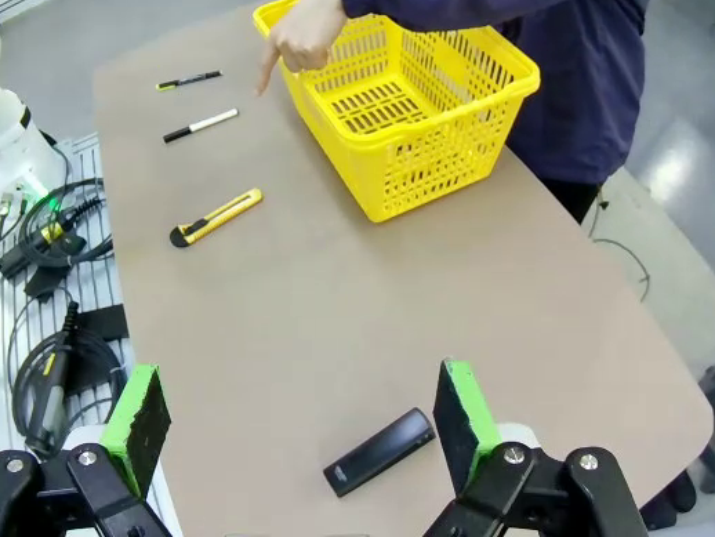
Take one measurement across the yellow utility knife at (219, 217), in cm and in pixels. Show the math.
Actual span ≈ 14.1 cm
Edge pixels: (172, 241), (261, 197)
Span in the image = √((261 − 172)² + (241 − 197)²) = 99 px
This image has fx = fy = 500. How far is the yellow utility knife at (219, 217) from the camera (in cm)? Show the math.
Depth = focal length × actual span ÷ span in the image = 500 × 14.1 ÷ 99 = 71.2 cm
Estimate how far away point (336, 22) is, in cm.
49.6
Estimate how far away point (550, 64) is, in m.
0.617
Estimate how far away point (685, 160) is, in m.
1.724
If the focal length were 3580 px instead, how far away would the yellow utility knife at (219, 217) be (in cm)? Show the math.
Depth = focal length × actual span ÷ span in the image = 3580 × 14.1 ÷ 99 = 509.9 cm
